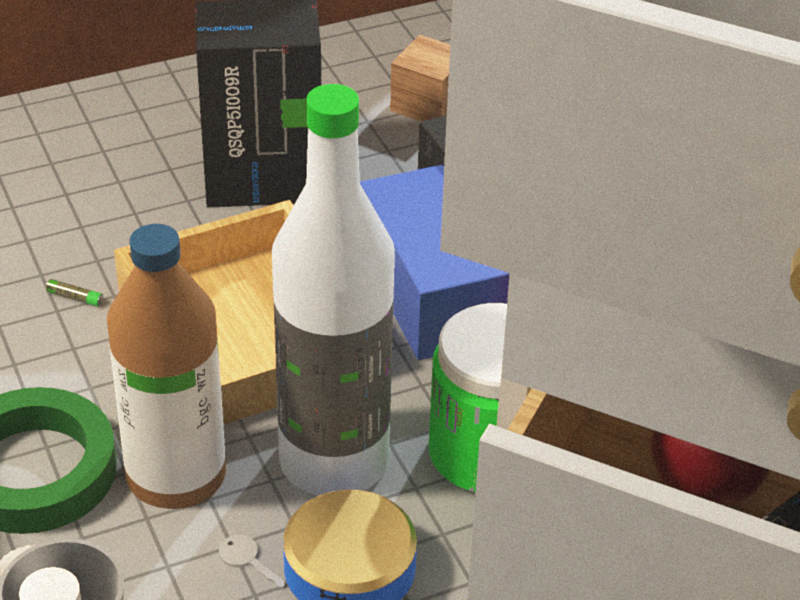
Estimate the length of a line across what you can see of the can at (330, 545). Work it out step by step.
Actual size ~ 8.4 cm
Endpoints: (283, 545), (416, 545)
Size in the image = 416 - 283 = 133 px
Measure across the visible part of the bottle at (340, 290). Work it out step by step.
Actual size ~ 7.4 cm
Endpoints: (273, 290), (393, 290)
Size in the image = 393 - 273 = 120 px
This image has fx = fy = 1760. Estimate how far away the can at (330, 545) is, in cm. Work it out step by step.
Distance = focal length * actual size / size in the image = 1760 * 8.4 / 133 = 111.2 cm
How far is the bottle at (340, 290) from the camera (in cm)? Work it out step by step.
Distance = focal length * actual size / size in the image = 1760 * 7.4 / 120 = 108.5 cm
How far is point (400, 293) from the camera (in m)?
1.288
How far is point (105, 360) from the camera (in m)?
1.277
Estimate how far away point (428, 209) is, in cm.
130.9
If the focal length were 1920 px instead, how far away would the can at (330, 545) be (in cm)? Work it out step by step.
Distance = focal length * actual size / size in the image = 1920 * 8.4 / 133 = 121.3 cm
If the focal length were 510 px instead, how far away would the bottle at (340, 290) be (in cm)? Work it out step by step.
Distance = focal length * actual size / size in the image = 510 * 7.4 / 120 = 31.4 cm
